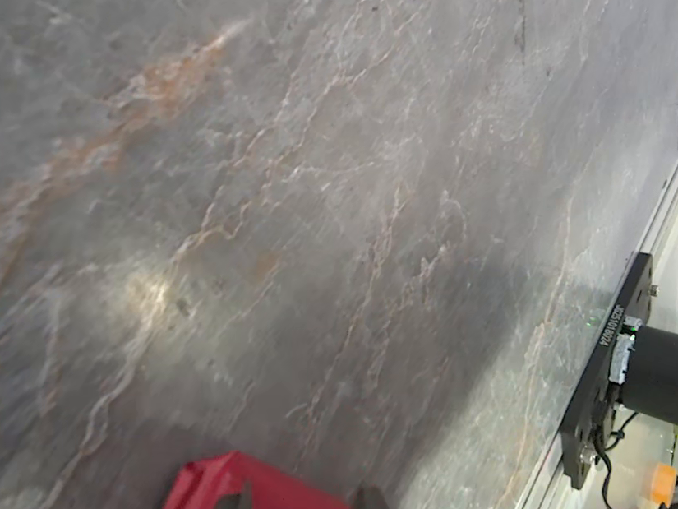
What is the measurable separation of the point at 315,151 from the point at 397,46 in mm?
47

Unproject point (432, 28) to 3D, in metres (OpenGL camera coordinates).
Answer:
(0.031, 0.071, -0.185)

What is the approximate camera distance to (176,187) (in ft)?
0.381

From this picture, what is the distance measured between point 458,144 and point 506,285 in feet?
0.288

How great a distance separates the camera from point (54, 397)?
10.3 cm

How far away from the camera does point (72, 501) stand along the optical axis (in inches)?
4.37

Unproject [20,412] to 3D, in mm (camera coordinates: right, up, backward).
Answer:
(-58, -27, -99)

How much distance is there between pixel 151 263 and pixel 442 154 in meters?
0.123

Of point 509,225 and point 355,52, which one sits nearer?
point 355,52

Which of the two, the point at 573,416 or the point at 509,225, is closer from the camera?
the point at 509,225

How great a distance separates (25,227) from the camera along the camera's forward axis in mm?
93

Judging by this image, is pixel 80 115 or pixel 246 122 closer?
pixel 80 115

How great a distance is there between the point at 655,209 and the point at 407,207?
0.427 m

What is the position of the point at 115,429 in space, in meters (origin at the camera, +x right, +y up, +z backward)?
(-0.047, -0.034, -0.116)

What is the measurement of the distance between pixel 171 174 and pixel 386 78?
0.081 m

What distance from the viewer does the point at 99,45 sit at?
97 mm

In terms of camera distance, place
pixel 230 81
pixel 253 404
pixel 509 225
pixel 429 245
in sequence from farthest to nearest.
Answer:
pixel 509 225, pixel 429 245, pixel 253 404, pixel 230 81

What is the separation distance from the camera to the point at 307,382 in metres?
0.165

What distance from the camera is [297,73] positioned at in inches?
5.45

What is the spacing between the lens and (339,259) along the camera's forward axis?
6.54 inches

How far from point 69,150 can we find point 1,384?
40mm

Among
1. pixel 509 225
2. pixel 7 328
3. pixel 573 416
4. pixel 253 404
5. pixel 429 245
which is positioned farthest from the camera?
pixel 573 416

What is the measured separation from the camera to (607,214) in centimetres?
40.0
